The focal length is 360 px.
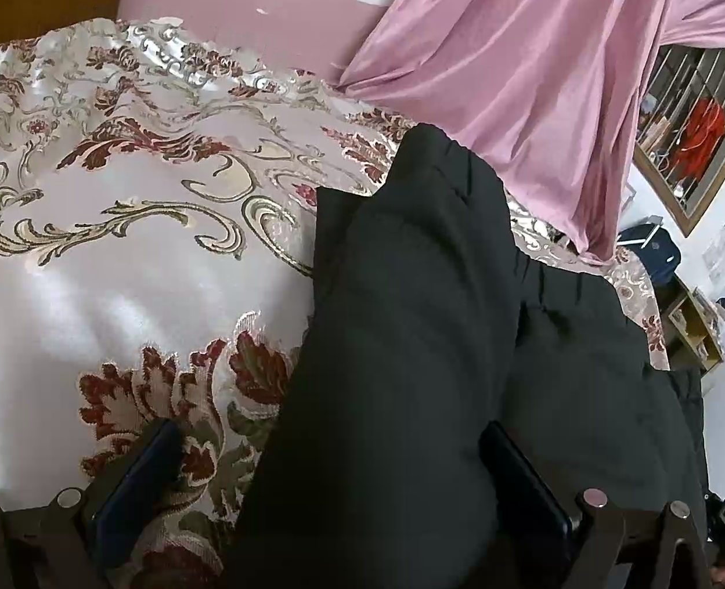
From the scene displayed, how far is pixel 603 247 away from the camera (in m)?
1.07

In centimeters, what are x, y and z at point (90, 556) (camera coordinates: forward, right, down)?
(3.9, -5.2, 5.0)

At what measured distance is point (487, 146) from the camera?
1.06 meters

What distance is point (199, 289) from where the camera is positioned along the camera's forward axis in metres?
0.12

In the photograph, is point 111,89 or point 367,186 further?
point 111,89

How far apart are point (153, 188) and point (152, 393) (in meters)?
0.13

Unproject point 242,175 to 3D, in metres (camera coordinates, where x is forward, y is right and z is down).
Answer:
(0.211, -0.075, -0.077)

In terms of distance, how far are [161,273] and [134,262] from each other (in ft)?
0.04

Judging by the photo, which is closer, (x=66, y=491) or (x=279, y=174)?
(x=66, y=491)

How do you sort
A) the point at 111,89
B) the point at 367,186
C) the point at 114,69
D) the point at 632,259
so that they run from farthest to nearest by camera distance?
the point at 632,259 > the point at 114,69 > the point at 111,89 > the point at 367,186

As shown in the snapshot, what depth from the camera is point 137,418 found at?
0.274 feet

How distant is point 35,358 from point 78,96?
568 millimetres

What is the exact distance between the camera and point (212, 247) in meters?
0.14

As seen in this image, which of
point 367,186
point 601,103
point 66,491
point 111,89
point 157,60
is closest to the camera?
point 66,491

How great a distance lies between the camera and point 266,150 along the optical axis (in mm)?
278

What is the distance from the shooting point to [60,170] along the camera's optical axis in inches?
6.73

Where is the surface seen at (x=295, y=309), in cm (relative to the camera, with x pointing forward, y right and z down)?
(14.7, -2.8, 0.6)

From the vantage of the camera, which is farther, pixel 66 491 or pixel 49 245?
pixel 49 245

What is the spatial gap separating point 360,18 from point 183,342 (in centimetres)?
112.2

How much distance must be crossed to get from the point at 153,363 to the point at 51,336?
3.8cm

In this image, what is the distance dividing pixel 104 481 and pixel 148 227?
11.2cm

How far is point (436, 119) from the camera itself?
1.02 m

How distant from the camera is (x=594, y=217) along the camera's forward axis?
109.6 centimetres
